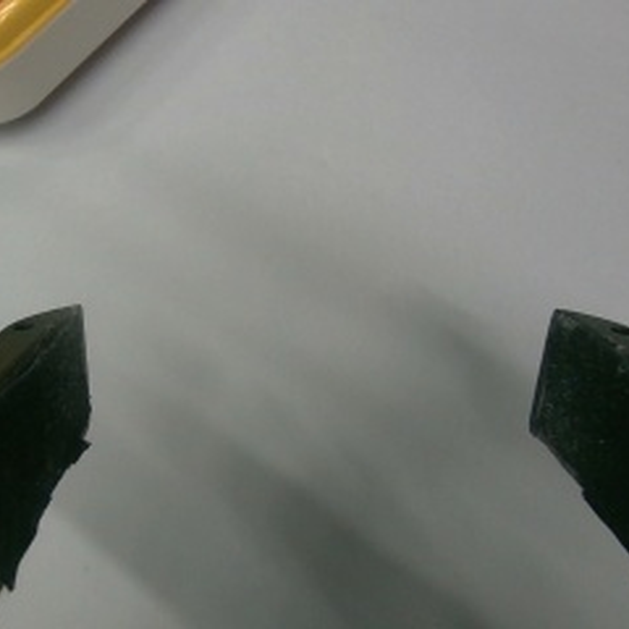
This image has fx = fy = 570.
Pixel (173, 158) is 0.000 m above the table.
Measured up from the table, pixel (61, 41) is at 0.024 m.
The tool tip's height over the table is 0.038 m.
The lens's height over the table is 0.144 m.
